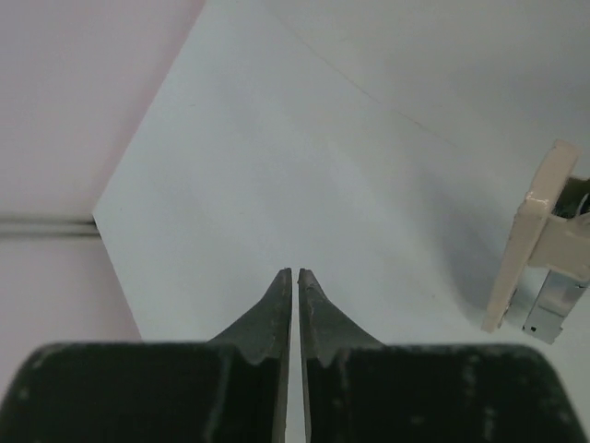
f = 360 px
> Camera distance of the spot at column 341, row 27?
313 millimetres
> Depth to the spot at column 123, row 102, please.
499 millimetres
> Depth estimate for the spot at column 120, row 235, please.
531 millimetres
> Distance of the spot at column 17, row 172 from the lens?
493 millimetres
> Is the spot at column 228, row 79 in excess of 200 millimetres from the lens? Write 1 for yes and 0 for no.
1
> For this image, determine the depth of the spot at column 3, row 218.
519 millimetres
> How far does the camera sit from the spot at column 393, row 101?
286 millimetres
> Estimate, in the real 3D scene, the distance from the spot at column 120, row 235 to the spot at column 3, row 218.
169 millimetres
